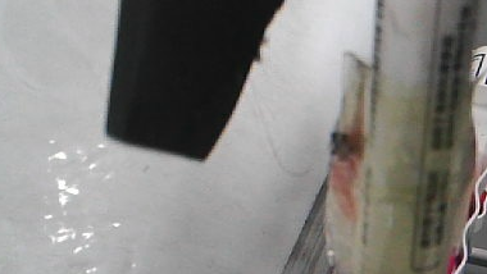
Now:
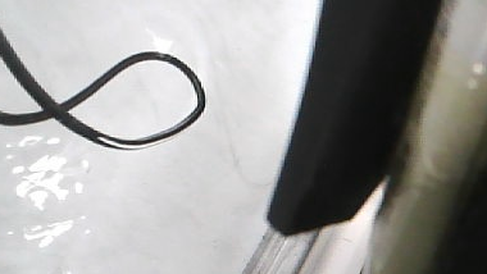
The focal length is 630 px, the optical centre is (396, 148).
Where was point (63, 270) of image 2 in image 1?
[131, 262]
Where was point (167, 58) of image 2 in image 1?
hidden
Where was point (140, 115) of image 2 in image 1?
hidden
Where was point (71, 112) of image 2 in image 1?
hidden
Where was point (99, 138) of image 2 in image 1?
hidden
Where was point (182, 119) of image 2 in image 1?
hidden
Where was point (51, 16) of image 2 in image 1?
[99, 29]
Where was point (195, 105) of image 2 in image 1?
hidden
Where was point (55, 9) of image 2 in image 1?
[102, 23]
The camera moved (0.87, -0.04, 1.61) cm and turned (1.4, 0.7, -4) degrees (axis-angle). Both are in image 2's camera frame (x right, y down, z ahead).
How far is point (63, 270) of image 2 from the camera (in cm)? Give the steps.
Match in image 1: (131, 262)
Lens distortion: small
Without the rotation = (131, 262) rotated by (-1.4, -0.7, 4) degrees = (113, 259)
Parallax in x = 113 − 63 = 50 px
Pixels from centre = 113 − 396 = -283 px
Depth = (focal length × move right − pixels from centre × move ahead) / parallax = (630 × 0.87 − (-283) × 1.61) / 50 = (548.1 − (-455.63)) / 50 = 1003.73 / 50 = 20.1 cm
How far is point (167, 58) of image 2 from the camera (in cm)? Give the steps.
Match in image 1: hidden, so can't triangulate
Depth ≈ 24.5 cm
